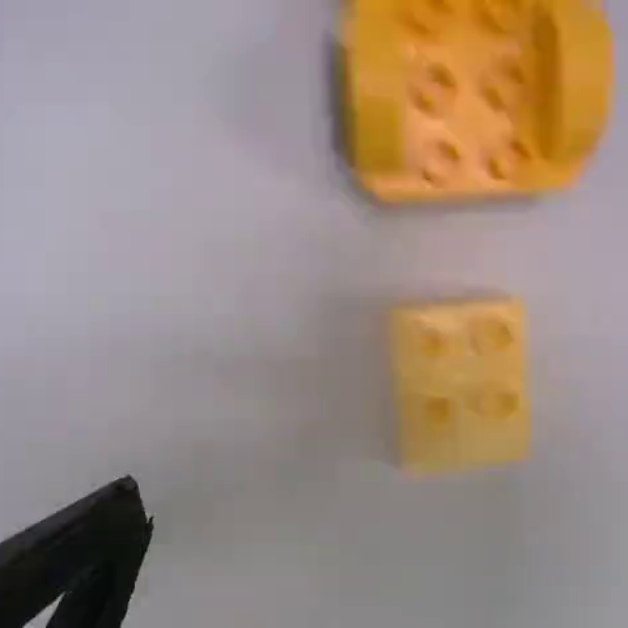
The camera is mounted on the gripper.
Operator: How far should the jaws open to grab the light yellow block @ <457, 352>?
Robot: about 0.033 m
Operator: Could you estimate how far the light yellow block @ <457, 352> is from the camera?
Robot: about 0.128 m
